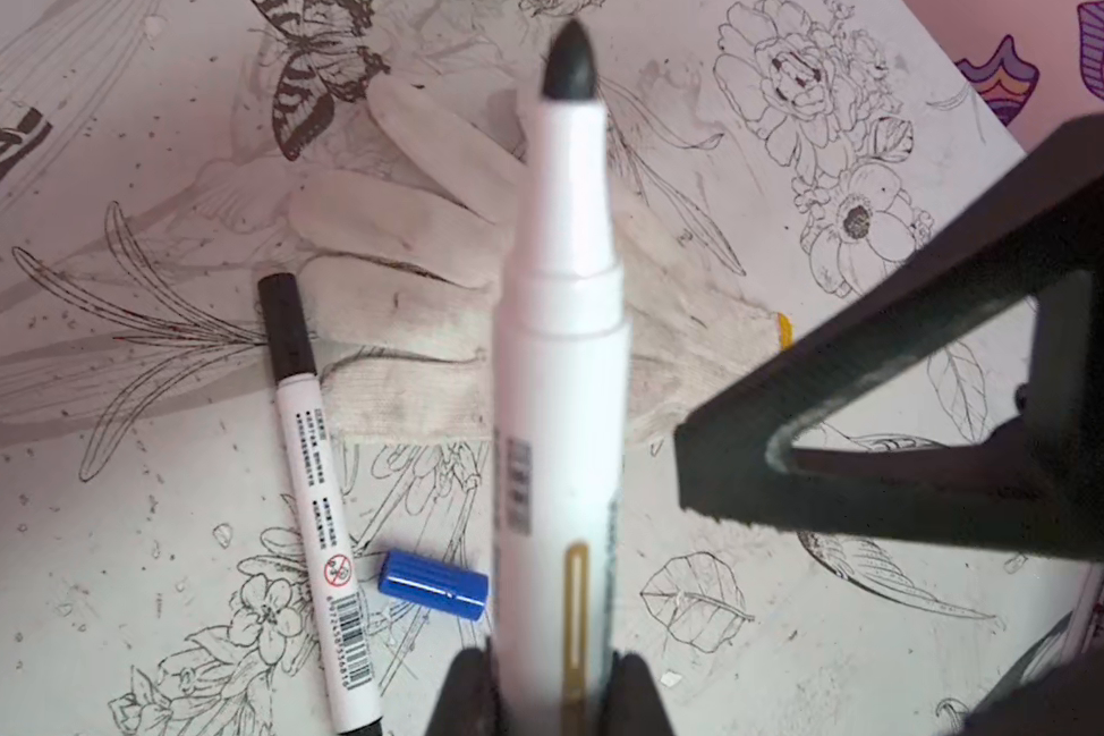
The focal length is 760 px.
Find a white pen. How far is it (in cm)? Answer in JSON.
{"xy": [561, 341], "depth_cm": 6.8}
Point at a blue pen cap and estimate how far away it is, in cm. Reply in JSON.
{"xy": [425, 582], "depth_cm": 24.4}
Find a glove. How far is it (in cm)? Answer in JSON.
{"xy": [402, 275], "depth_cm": 28.2}
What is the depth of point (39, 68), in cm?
25.9
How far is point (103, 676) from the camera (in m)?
0.21
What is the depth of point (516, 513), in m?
0.07
